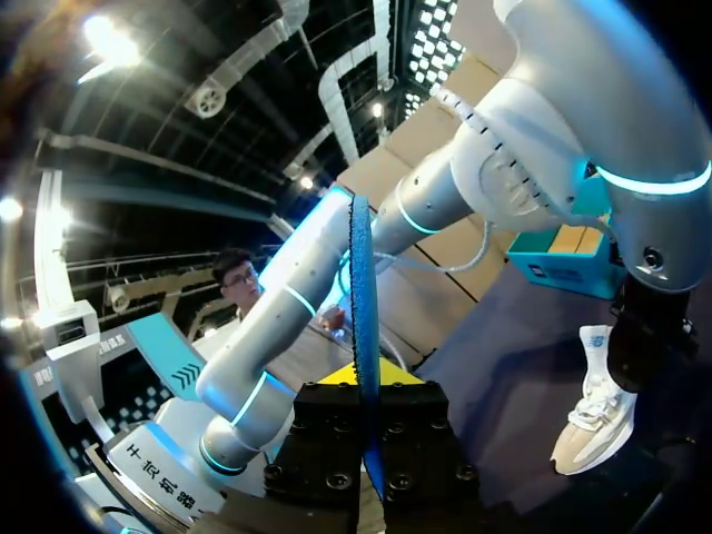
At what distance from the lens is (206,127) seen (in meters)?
2.99

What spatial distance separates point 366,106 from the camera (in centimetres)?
504.7

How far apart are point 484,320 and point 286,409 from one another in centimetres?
70.9

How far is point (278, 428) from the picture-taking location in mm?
297

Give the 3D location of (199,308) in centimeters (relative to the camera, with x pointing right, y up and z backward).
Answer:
(-546.1, -111.3, -591.5)

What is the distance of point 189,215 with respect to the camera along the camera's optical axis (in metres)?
4.14

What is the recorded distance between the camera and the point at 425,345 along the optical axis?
2.21 m

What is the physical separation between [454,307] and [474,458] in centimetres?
175.6

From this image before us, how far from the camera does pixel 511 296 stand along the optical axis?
715mm

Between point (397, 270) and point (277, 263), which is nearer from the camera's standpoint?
point (277, 263)

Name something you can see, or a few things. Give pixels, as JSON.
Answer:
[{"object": "insole", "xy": [364, 368]}, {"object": "shoe", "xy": [595, 423]}]

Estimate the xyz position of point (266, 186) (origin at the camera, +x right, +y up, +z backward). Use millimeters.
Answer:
(-2920, 2416, -5708)

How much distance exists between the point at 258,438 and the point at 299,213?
24.559 feet

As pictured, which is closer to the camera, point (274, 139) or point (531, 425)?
point (531, 425)

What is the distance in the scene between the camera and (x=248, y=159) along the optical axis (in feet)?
14.85

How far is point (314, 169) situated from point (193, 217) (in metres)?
3.63

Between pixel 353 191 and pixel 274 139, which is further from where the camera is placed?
pixel 274 139

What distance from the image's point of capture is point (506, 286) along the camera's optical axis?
2.566 ft
